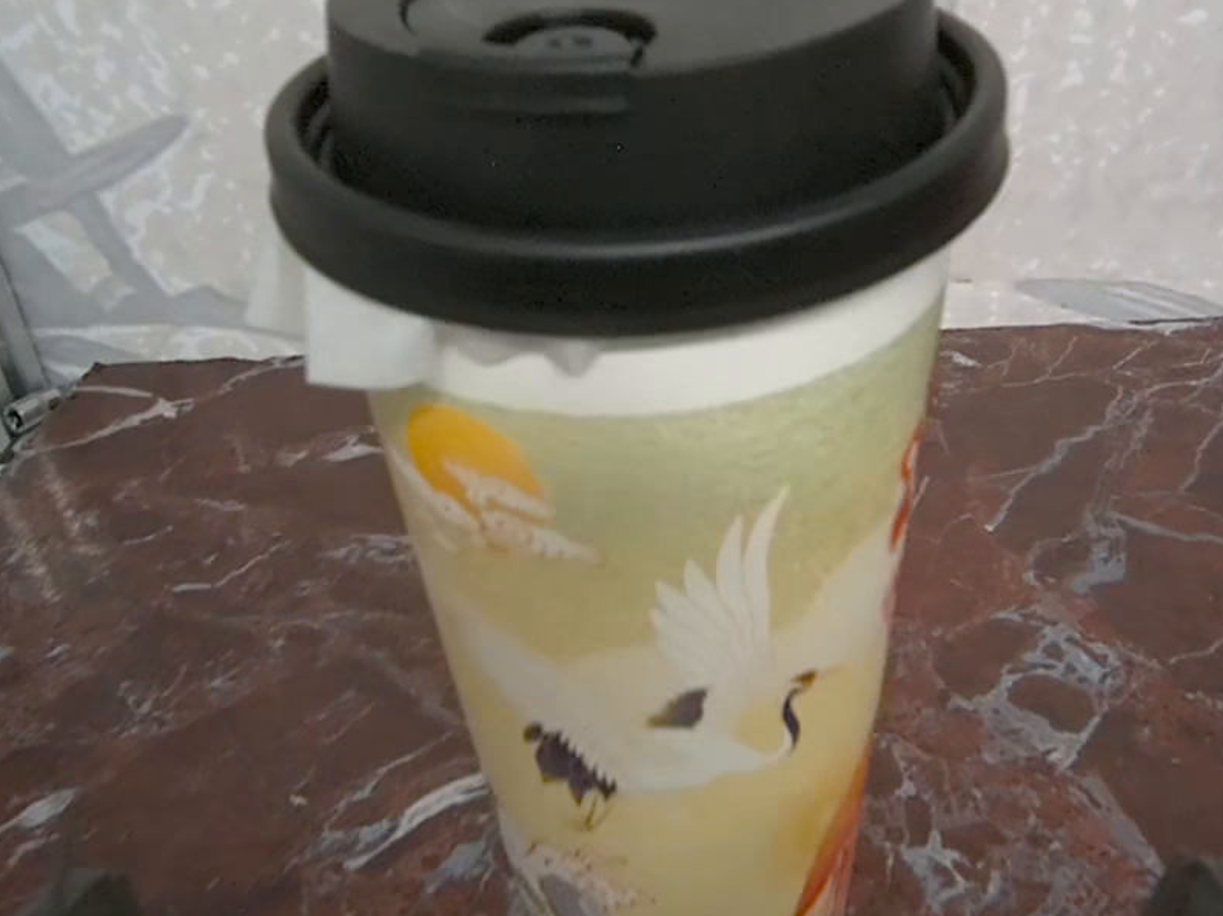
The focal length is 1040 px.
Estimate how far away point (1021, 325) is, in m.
0.410
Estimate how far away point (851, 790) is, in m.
0.161
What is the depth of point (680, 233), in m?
0.097
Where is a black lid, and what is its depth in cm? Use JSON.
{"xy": [649, 111], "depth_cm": 9.8}
